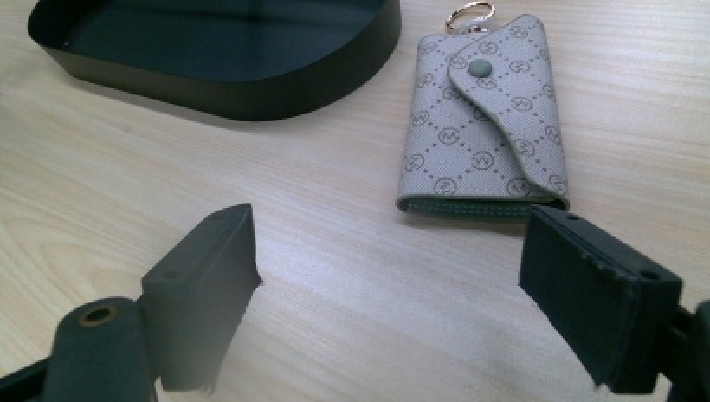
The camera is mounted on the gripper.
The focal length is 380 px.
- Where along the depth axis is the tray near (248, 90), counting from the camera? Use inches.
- 7.8 inches.
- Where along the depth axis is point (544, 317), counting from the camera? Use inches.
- 5.3 inches.
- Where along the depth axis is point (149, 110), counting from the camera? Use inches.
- 9.5 inches.
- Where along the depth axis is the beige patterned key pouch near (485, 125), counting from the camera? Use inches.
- 6.1 inches.
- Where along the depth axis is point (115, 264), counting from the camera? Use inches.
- 7.1 inches.
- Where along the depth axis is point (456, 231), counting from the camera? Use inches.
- 6.2 inches.
